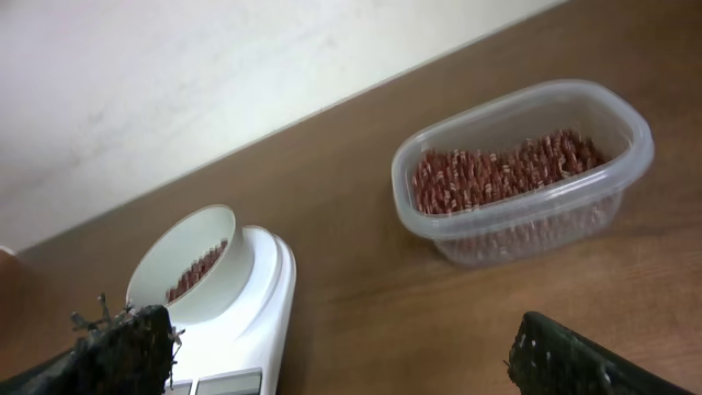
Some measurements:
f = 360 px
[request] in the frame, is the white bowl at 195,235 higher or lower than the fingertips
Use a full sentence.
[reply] The white bowl at 195,235 is higher in the frame.
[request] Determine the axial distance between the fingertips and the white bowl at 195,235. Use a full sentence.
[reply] Only counting the approach direction, the white bowl at 195,235 is forward of the fingertip plane by 25.4 cm.
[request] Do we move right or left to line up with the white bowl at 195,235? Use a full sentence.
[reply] The lateral correction needed for the white bowl at 195,235 is to the left.
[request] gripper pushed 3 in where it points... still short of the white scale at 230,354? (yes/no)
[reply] Yes.
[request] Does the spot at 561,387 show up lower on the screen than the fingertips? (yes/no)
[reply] Yes.
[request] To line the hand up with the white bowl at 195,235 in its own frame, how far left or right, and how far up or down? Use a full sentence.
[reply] Aligning the claw with the white bowl at 195,235 in the end effector's frame takes 16.4 cm to the left and 12.3 cm down.
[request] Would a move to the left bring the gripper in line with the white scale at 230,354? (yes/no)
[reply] Yes.
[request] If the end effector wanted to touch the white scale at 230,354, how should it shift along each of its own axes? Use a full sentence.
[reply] The TCP reaches the white scale at 230,354 after a tool-frame translation of 10.0 cm to the left, 17.4 cm down and 14.4 cm forward.
